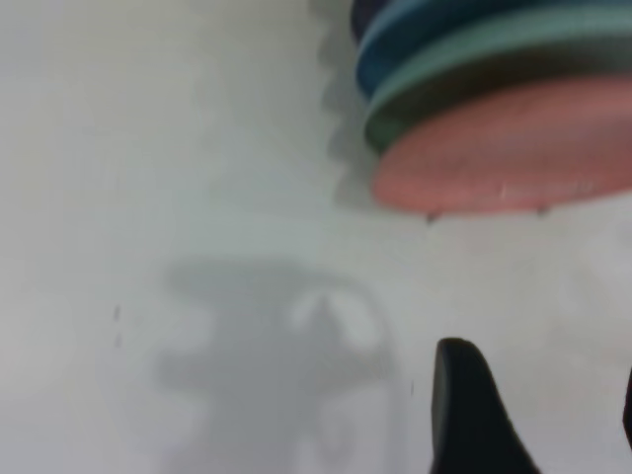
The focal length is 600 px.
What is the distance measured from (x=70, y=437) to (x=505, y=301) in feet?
1.046

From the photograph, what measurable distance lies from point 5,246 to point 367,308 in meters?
0.258

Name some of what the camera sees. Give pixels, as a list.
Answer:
- pink plate [505,158]

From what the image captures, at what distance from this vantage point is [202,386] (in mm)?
424

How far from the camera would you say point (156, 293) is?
1.408 feet

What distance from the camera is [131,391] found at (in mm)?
421

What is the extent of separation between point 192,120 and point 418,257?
19.4cm

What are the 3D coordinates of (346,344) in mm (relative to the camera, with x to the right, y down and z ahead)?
(17, 72, 433)

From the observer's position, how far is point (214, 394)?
424mm

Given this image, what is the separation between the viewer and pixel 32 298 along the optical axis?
0.423 metres

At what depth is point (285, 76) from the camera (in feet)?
1.489

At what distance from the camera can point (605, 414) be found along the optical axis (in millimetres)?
439

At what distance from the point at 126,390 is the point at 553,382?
0.991 feet

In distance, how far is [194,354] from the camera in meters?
0.426

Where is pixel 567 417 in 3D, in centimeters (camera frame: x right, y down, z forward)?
(17.5, 12.4, 43.8)
